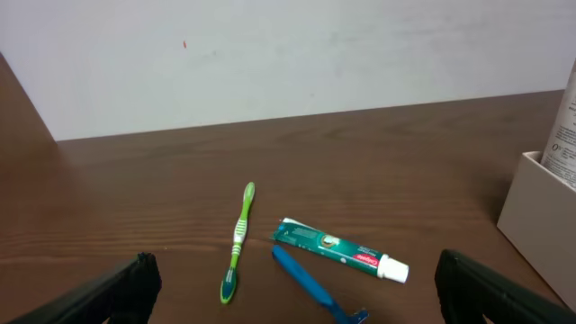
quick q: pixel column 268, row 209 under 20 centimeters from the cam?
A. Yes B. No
B
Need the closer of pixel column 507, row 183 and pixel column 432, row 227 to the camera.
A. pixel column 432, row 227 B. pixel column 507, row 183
A
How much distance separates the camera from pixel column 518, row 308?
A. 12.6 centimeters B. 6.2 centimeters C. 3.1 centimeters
B
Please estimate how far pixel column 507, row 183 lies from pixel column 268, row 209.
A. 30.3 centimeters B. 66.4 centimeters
A
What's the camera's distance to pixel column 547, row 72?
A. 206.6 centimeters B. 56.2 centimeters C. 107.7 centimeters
B
